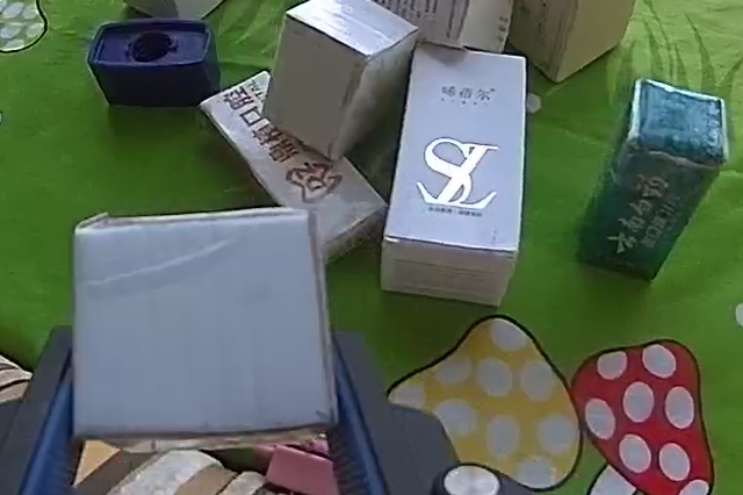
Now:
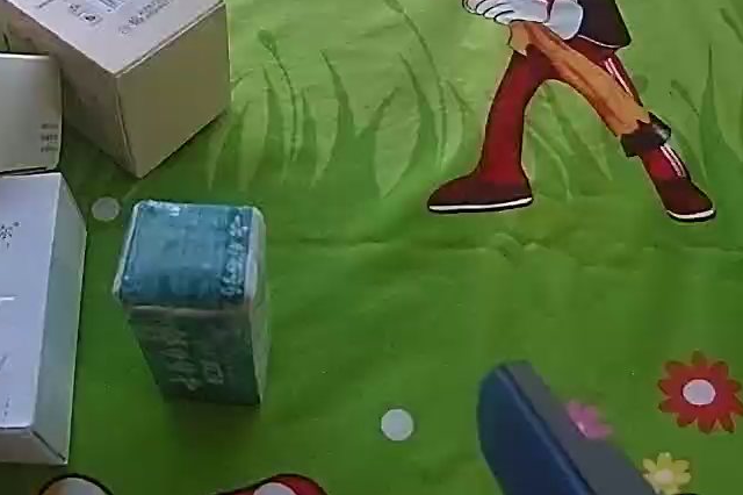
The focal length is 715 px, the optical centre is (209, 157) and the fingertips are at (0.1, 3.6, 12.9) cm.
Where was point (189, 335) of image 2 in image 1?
[669, 187]
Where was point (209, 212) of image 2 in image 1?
[689, 96]
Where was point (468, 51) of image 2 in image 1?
out of view
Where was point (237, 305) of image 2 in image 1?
[715, 164]
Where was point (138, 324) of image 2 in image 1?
[632, 172]
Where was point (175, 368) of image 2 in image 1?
[626, 224]
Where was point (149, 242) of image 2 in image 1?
[654, 106]
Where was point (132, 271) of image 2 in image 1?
[644, 125]
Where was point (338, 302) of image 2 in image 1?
[707, 212]
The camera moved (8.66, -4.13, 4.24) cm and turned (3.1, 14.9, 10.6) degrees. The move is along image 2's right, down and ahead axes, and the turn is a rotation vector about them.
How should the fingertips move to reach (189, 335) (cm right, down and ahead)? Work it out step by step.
In image 1: (669, 187)
Lens distortion: too large to triangulate
Depth by eye: about 15.7 cm
Right of the camera = (x - centre x) * depth / focal length = (189 - 209) * 15.7 / 715 = -0.4 cm
Down from the camera = (y - centre y) * depth / focal length = (335 - 157) * 15.7 / 715 = 3.9 cm
Offset = (right, down, depth) - fingertips = (-0.4, 3.9, 15.7) - (0.1, 3.6, 12.9) = (-0.5, 0.3, 2.8) cm
Is that point where the fingertips would close? no
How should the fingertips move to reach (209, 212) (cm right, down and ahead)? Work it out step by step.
In image 1: (689, 96)
Lens distortion: too large to triangulate
Depth by eye: about 16.1 cm
Right of the camera = (x - centre x) * depth / focal length = (209 - 209) * 16.1 / 715 = 0.0 cm
Down from the camera = (y - centre y) * depth / focal length = (212 - 157) * 16.1 / 715 = 1.2 cm
Offset = (right, down, depth) - fingertips = (0.0, 1.2, 16.1) - (0.1, 3.6, 12.9) = (-0.1, -2.4, 3.2) cm
Is that point where the fingertips would close? no
